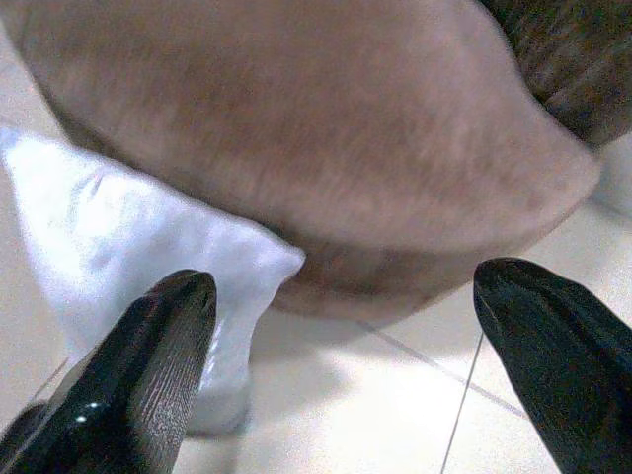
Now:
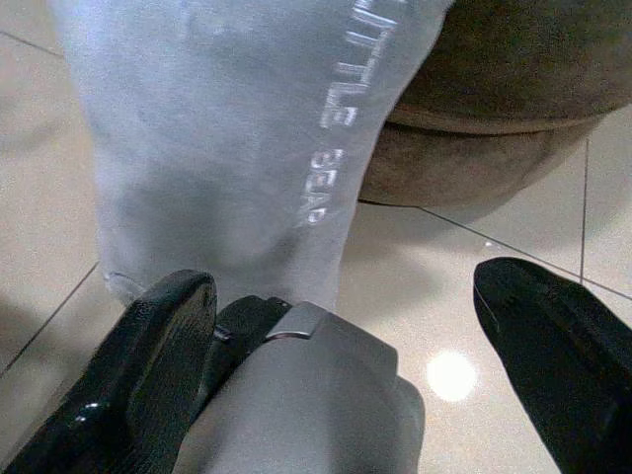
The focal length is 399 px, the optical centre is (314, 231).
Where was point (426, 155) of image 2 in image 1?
[324, 301]
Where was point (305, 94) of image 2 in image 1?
hidden
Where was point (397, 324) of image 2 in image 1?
[303, 419]
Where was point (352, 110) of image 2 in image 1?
hidden
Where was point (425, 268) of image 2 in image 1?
[336, 369]
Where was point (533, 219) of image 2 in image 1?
[440, 328]
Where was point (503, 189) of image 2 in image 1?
[401, 314]
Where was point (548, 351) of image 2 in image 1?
on the gripper
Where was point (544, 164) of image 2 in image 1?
[431, 302]
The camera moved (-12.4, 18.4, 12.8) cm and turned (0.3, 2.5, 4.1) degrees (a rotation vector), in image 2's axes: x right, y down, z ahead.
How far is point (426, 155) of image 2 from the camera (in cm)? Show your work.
In image 1: (324, 301)
Lens distortion: small
Corrected for the turn = (324, 301) rotated by (-0.3, -2.5, -4.1) degrees = (312, 303)
Parallax in y = 303 - 155 = 148 px
Pixels from centre = 303 - 231 = 72 px
Depth = (focal length * move down - pixels from centre * move ahead) / parallax = (399 * 18.4 - 72 * 12.8) / 148 = (7341.6 - 921.6) / 148 = 6420 / 148 = 43.4 cm
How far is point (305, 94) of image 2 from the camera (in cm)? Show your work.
In image 1: hidden, so can't triangulate
Estimated depth ≈ 20.9 cm
